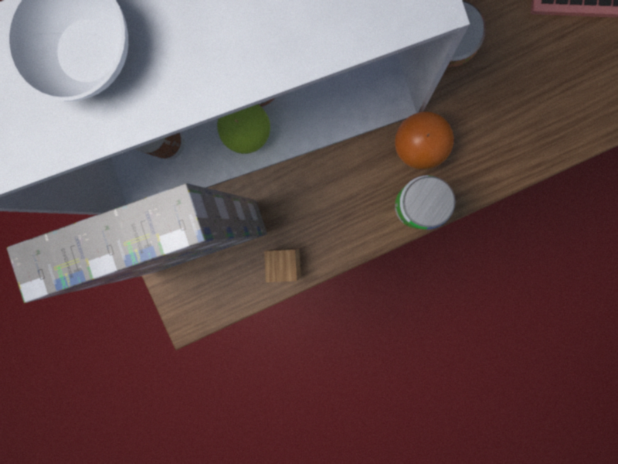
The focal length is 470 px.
| camera range to the jar at (425, 203) | 58.1cm. |
| viewer distance to the cube at (282, 265) | 67.8cm. |
| the box at (134, 240)/the point at (366, 83) farther from lens | The point at (366, 83). |
